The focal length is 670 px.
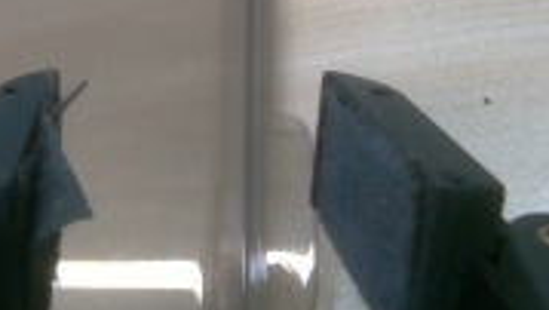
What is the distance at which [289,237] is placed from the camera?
0.139 metres

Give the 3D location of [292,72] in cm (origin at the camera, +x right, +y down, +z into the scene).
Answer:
(0.4, -1.9, 15.4)

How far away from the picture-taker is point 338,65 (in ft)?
0.496

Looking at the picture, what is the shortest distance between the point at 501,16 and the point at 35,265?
108mm

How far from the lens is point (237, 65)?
0.159 meters

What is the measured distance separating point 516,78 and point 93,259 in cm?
9.5

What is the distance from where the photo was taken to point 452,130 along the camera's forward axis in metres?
0.138

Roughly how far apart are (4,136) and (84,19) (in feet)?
0.361

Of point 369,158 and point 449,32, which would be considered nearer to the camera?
point 369,158

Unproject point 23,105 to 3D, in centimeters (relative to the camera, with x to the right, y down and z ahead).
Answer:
(-3.4, -0.6, 8.6)

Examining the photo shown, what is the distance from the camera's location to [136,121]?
0.161 meters

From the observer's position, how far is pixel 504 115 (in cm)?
13.7

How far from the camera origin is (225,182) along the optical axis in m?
0.148

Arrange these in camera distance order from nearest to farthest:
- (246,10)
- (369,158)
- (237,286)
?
(369,158) → (237,286) → (246,10)

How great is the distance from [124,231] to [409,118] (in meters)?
0.084

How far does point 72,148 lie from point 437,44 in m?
0.088

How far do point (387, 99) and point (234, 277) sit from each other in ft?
0.202

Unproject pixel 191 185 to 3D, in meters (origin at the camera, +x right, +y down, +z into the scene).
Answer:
(-0.019, 0.007, 0.150)

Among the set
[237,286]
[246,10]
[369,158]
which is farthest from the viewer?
[246,10]

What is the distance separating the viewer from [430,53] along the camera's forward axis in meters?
0.146

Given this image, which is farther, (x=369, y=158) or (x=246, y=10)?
(x=246, y=10)

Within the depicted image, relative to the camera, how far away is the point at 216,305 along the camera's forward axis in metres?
0.137
